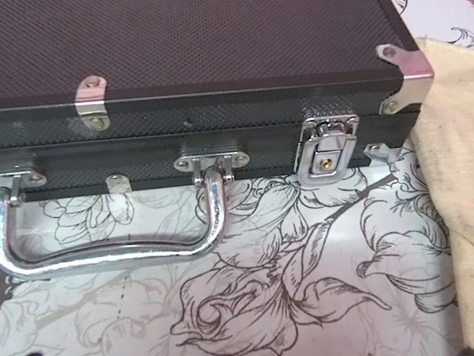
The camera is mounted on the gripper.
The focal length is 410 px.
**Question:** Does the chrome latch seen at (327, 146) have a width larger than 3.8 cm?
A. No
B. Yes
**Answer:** A

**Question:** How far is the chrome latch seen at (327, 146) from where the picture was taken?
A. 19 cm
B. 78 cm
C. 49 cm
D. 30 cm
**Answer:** A

